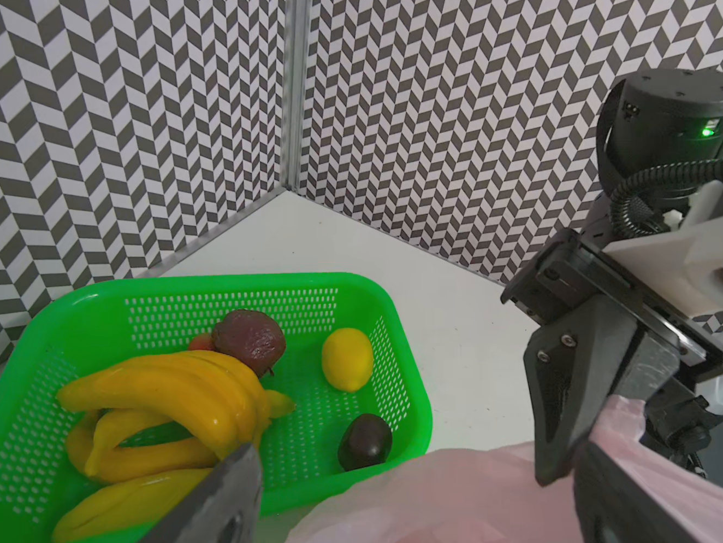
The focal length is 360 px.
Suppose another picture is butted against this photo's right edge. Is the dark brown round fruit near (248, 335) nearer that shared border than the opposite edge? no
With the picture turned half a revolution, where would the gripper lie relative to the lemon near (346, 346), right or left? left
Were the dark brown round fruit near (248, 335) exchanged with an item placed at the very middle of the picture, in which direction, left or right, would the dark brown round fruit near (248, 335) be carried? right
